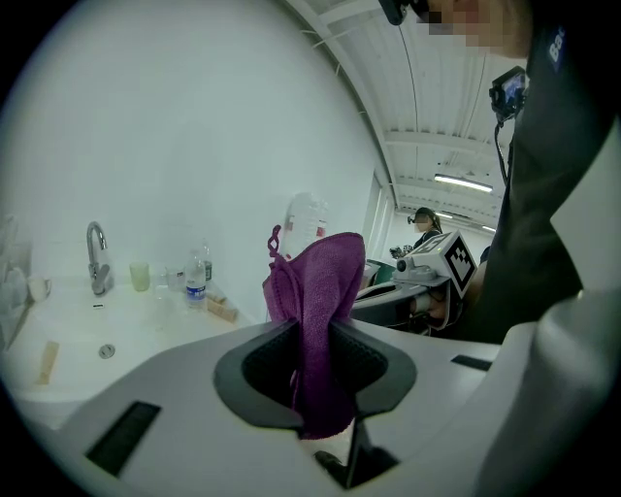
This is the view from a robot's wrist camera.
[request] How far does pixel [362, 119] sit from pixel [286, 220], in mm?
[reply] about 1907 mm
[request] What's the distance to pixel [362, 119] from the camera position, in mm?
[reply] about 1586 mm
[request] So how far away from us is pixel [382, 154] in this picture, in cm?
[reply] about 251.4 cm
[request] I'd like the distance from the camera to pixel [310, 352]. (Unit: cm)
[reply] about 9.2 cm
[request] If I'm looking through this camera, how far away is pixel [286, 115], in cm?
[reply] about 75.3 cm
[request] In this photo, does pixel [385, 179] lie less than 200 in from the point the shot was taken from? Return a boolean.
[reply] true
